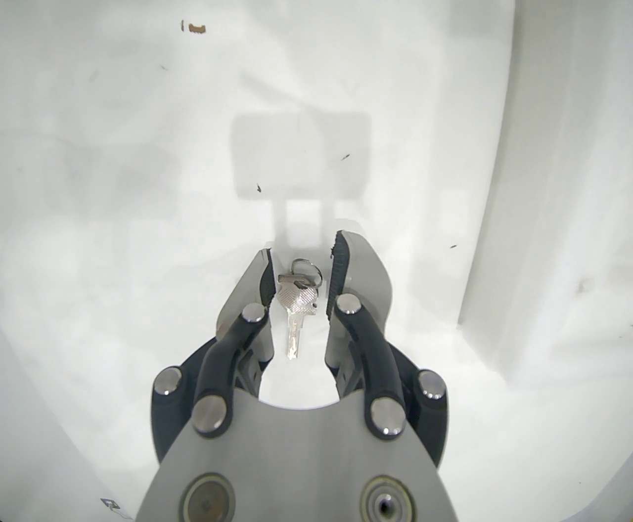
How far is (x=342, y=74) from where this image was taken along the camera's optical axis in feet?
0.349

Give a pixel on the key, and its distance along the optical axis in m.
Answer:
(296,306), 0.132 m

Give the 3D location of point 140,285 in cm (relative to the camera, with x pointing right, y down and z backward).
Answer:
(-10.7, 2.4, -14.9)

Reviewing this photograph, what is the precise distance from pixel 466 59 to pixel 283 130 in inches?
3.65

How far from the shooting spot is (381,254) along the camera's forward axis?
0.137m

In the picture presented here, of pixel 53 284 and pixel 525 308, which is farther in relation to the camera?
pixel 53 284

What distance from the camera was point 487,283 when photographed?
121 mm

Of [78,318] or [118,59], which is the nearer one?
[118,59]

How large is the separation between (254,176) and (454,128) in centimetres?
10.4

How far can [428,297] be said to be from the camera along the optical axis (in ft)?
0.476

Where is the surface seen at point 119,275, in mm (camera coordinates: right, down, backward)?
(-120, 17, -147)

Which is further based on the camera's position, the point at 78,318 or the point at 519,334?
the point at 78,318

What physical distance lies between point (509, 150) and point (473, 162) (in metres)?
0.017

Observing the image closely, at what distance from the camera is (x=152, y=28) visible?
102 mm

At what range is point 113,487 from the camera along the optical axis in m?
0.240

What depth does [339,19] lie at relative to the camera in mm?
99

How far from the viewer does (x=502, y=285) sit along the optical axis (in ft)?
0.366

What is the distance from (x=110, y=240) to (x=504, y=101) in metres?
0.229
